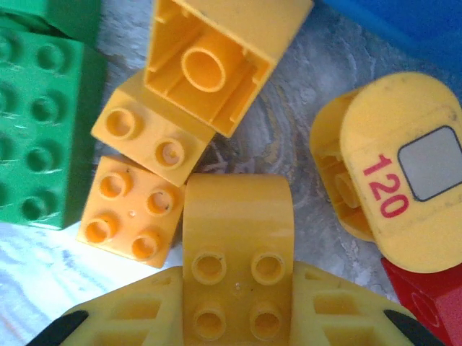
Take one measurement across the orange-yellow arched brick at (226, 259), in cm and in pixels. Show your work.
Physical size ≈ 3.0 cm
Edge pixels: (183, 259), (293, 259)
Size in pixels = 293 − 183 = 110 px
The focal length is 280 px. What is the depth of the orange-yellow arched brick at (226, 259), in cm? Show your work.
Distance = focal length × physical size / size in pixels = 280 × 3.0 / 110 = 7.6 cm
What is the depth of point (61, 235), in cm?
11.5
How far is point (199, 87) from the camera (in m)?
0.077
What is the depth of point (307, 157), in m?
0.115
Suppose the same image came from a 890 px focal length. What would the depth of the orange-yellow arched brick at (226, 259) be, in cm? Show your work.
Distance = focal length × physical size / size in pixels = 890 × 3.0 / 110 = 24.3 cm
